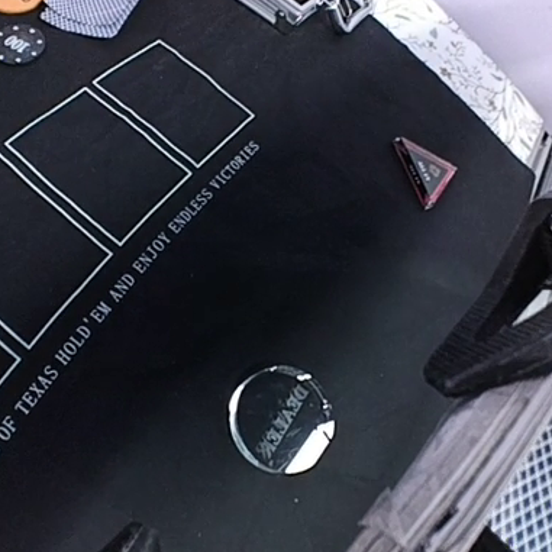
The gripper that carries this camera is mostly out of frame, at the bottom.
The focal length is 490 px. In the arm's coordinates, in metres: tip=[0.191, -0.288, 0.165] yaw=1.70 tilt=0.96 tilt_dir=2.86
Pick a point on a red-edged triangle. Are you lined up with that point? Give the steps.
Red-edged triangle: pixel (429, 171)
Going straight down, the gripper lands at: (306, 549)
Error right in the picture: about 0.205 m
Error up in the picture: about 0.274 m
Picture right, in the arm's axes = (cos(yaw), sin(yaw)) = (cos(1.70), sin(1.70)) = (-0.129, 0.992)
Picture up, in the arm's axes = (-sin(yaw), cos(yaw)) = (-0.992, -0.129)
Move = error right * picture right + error up * picture up = 0.205 * (-0.129, 0.992) + 0.274 * (-0.992, -0.129) = (-0.298, 0.168) m
Target = tip + move = (0.191, -0.288) + (-0.298, 0.168) = (-0.107, -0.120) m
Length of the move = sqrt((-0.298)^2 + 0.168^2) = 0.342 m
Lined up (within 0.02 m)? 0.342 >= 0.02, so no
